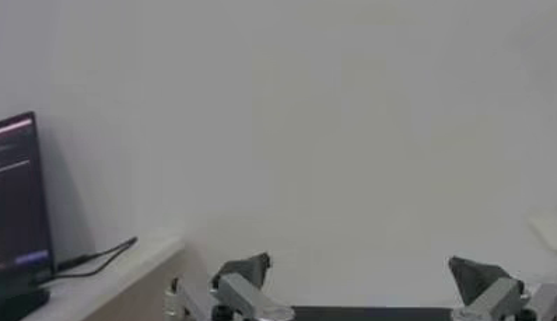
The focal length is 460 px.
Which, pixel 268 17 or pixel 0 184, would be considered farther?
pixel 0 184

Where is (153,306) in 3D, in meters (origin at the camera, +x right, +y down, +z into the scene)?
(-0.198, 0.234, 0.781)

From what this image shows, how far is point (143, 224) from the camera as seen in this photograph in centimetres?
78.2

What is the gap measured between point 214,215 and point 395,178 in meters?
0.288

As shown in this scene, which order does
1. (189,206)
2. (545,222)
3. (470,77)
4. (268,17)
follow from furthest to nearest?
(189,206) → (268,17) → (470,77) → (545,222)

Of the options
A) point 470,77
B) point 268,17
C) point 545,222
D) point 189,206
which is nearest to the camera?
point 545,222

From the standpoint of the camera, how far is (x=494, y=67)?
0.607 m

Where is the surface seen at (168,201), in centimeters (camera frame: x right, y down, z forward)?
(-17.1, 6.4, 76.5)

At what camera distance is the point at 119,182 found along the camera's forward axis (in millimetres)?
786

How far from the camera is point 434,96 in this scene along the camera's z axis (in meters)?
0.635

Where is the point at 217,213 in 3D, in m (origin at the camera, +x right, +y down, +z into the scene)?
(-0.092, 0.083, 0.745)

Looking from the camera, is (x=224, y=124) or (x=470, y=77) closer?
(x=470, y=77)

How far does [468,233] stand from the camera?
25.40 inches

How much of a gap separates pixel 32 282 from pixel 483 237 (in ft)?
2.167

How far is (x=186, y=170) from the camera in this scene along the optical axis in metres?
0.752

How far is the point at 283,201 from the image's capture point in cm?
71.5

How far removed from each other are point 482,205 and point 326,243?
0.238 m

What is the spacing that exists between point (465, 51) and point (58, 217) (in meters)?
0.702

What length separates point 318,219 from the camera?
27.67 inches

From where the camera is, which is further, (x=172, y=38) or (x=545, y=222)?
(x=172, y=38)

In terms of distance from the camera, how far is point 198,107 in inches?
28.94

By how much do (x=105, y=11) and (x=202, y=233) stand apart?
0.379m

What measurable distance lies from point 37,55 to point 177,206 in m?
0.337
